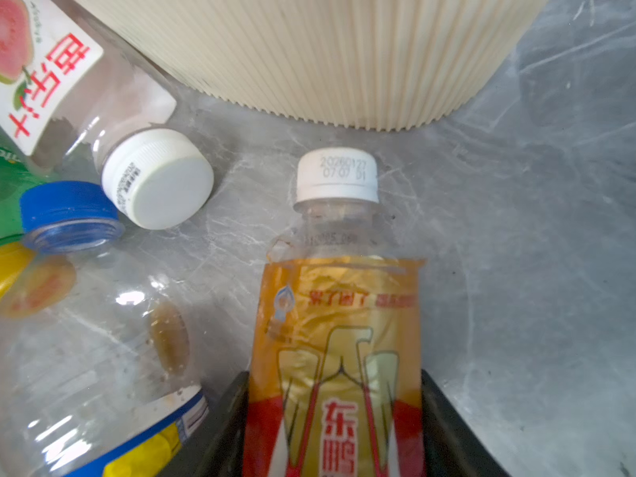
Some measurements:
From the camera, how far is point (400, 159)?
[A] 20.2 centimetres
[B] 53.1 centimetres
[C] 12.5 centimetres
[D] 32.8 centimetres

C

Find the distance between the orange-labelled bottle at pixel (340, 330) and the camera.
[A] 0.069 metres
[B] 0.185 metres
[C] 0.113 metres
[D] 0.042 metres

A

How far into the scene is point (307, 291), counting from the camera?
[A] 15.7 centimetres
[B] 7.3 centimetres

B

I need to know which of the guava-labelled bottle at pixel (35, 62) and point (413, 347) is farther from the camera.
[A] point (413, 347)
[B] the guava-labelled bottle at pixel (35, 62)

B

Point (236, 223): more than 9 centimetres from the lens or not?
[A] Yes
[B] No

A

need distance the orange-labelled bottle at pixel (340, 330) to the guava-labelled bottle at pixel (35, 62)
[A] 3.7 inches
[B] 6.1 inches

B

